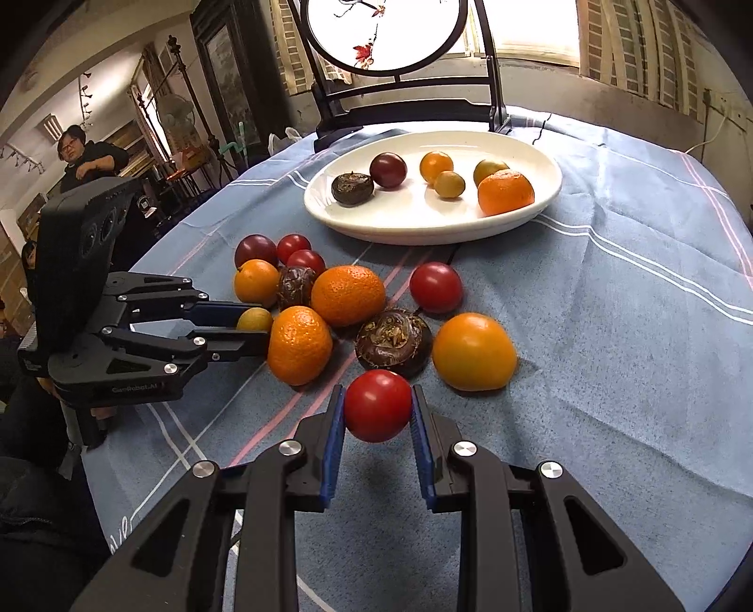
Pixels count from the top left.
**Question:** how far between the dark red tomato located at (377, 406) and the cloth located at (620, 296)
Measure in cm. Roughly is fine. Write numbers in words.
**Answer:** eighteen centimetres

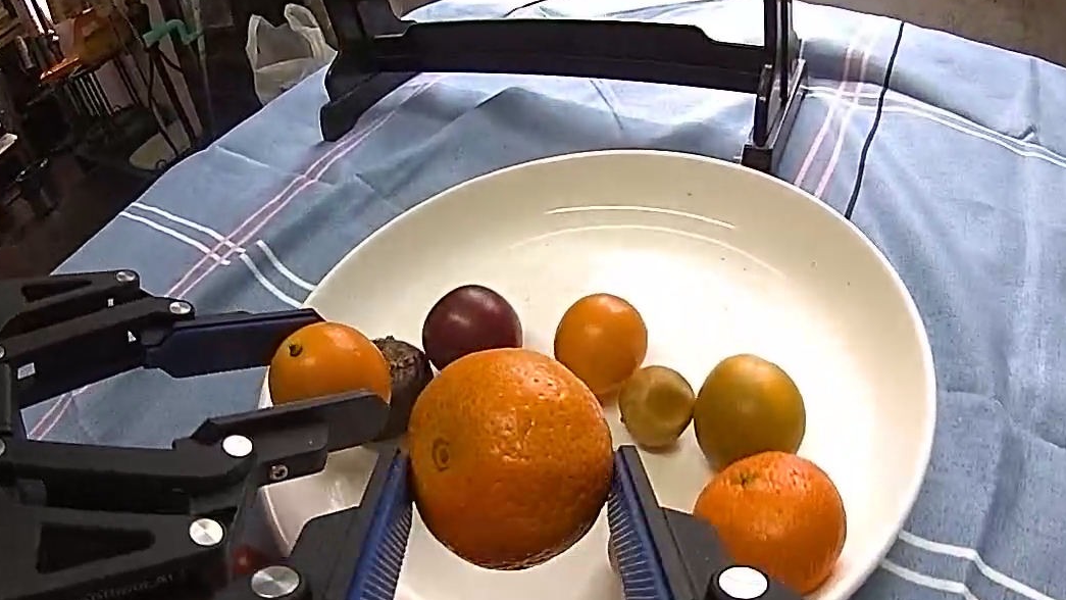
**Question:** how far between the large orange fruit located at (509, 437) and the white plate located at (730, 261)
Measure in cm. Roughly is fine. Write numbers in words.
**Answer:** twenty centimetres

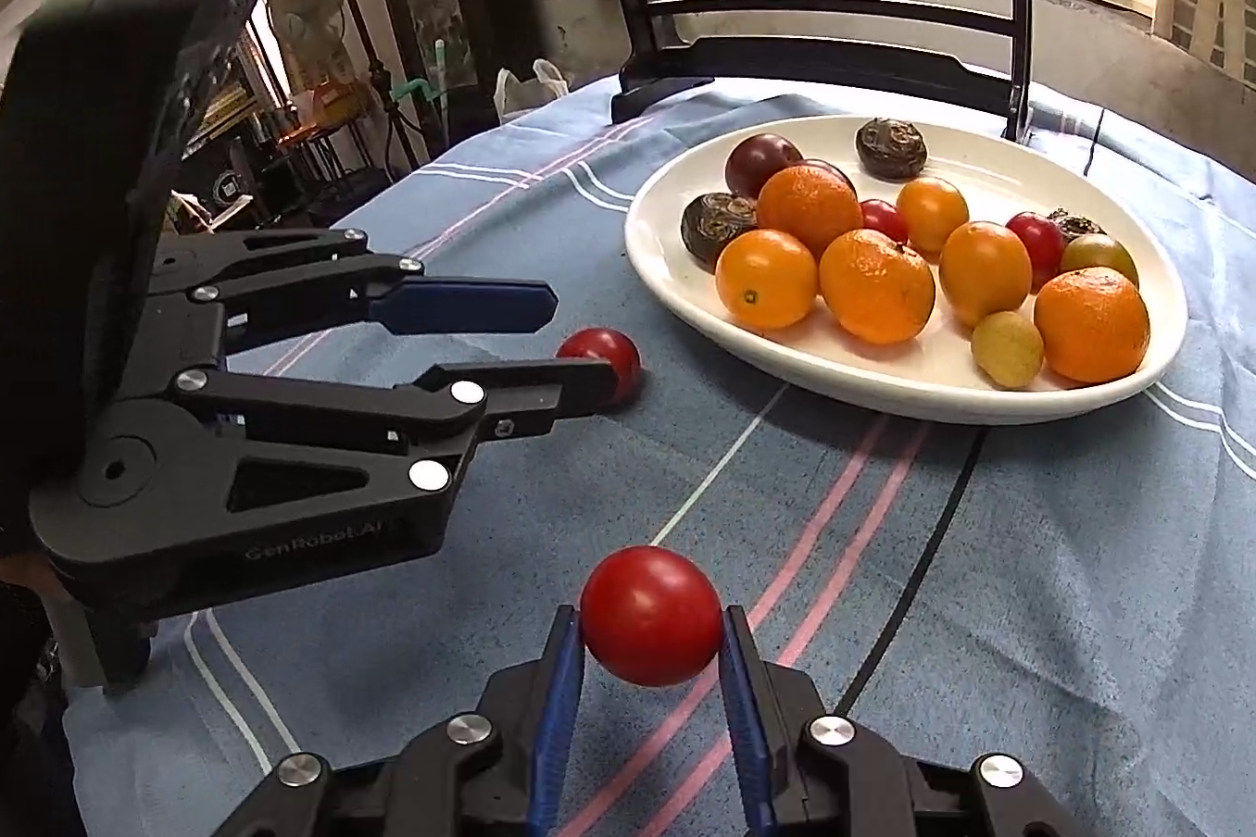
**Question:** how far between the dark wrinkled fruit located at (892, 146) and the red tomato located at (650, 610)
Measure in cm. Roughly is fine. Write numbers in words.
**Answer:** twenty-nine centimetres

